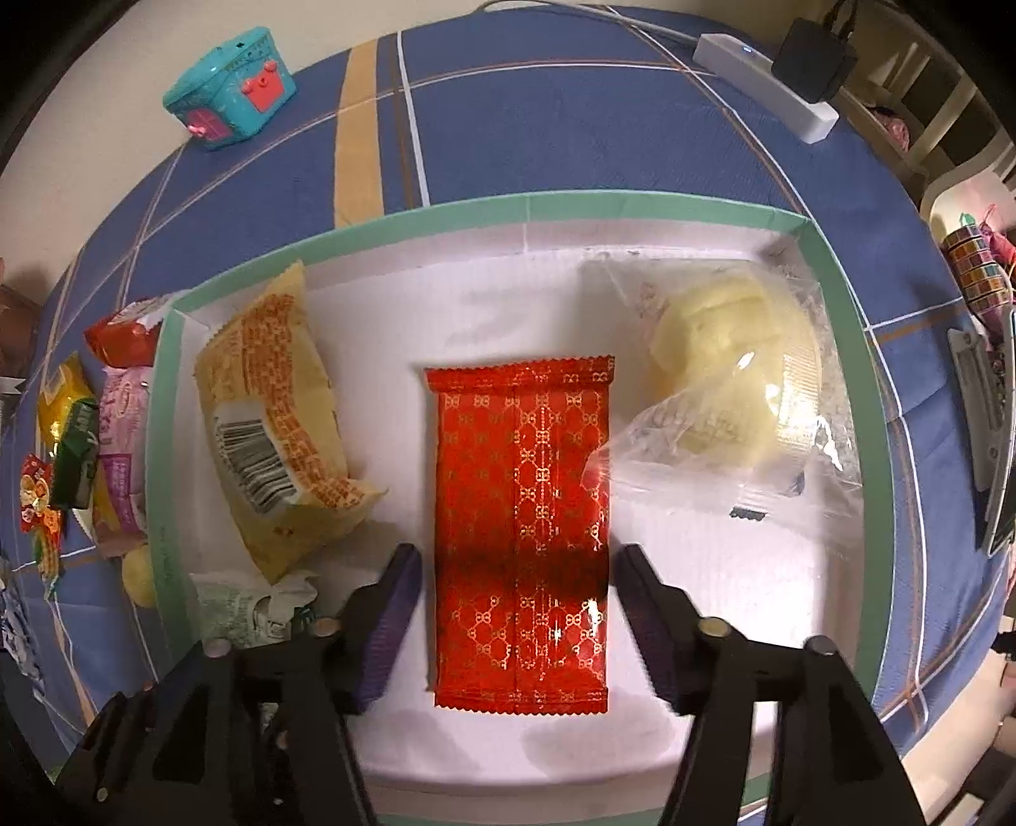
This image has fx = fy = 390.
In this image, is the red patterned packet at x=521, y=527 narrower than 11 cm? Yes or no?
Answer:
yes
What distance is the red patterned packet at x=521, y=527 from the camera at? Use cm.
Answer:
Maybe 11.9 cm.
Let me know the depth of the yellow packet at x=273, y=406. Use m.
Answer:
The camera is 0.104 m from the yellow packet at x=273, y=406.
